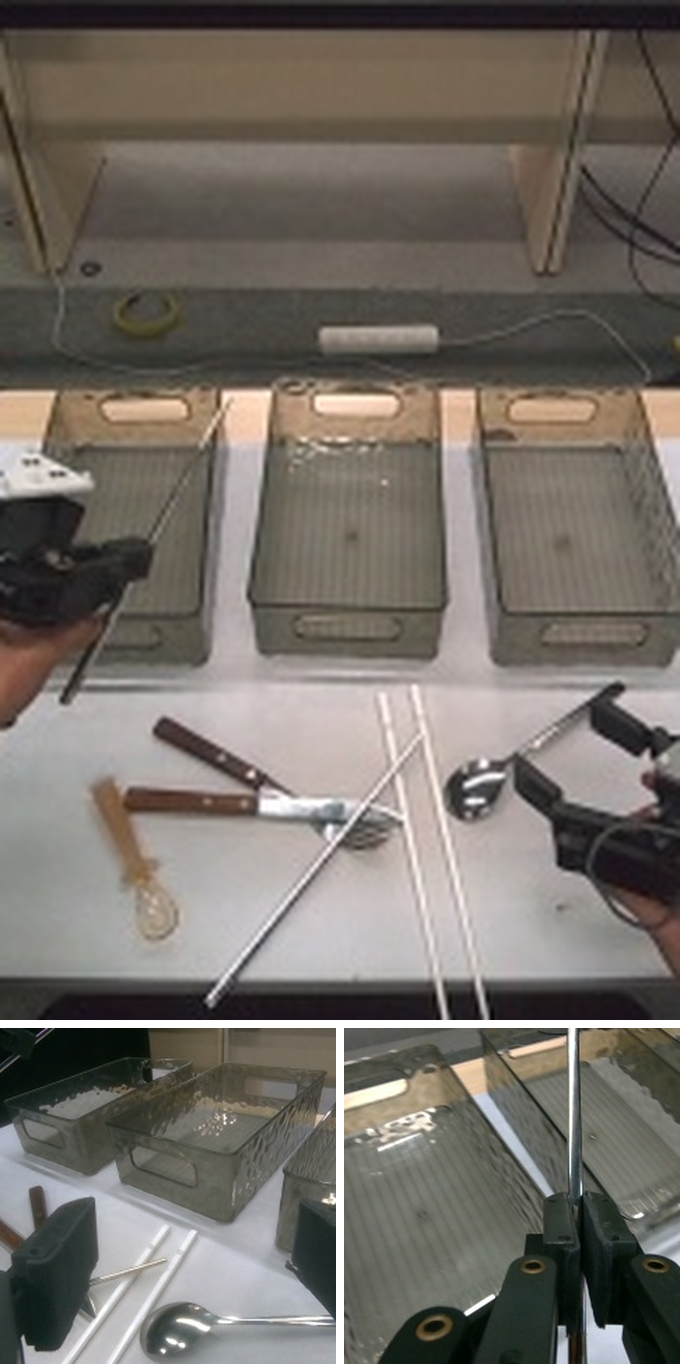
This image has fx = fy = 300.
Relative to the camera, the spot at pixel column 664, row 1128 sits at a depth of 12.7 inches.
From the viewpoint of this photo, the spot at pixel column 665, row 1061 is 11.4 inches away.
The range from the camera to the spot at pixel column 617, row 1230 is 3.0 inches.
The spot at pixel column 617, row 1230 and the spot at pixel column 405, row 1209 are 9.7 inches apart.
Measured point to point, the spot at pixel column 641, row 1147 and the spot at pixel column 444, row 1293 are 9.8 inches apart.
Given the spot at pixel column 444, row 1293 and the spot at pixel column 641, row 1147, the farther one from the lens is the spot at pixel column 641, row 1147.
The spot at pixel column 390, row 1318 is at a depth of 9.3 inches.
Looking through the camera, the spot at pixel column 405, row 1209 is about 11.3 inches away.
